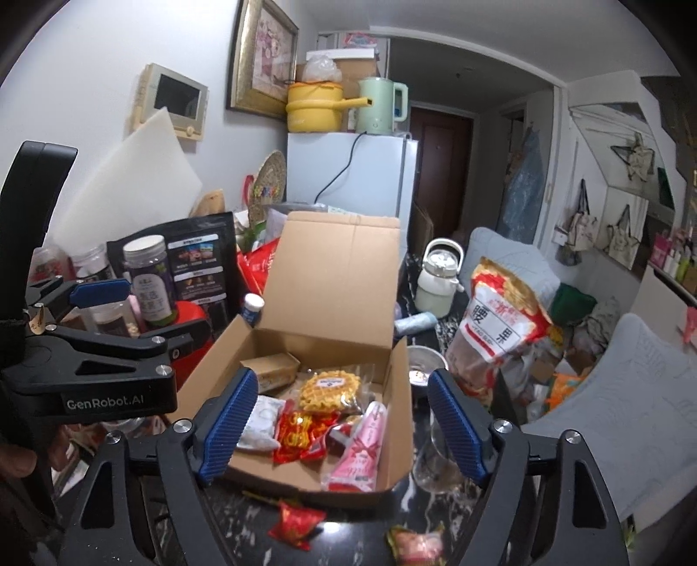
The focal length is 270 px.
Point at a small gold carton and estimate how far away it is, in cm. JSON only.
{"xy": [272, 370], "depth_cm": 38.7}
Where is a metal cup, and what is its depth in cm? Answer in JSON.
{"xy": [422, 363], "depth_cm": 48.1}
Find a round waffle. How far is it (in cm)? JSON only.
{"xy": [330, 389], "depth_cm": 36.3}
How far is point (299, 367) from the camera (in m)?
0.46
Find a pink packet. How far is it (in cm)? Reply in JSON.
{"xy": [363, 448], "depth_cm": 31.2}
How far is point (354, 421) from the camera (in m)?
0.34
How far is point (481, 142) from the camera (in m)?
2.85
